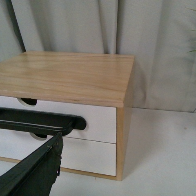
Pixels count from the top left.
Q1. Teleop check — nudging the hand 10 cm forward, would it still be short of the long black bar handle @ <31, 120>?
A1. Yep.

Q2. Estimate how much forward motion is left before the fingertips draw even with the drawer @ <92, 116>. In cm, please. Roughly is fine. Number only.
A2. 15

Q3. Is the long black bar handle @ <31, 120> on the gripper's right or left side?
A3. left

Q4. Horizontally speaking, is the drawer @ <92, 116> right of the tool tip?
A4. Nope.

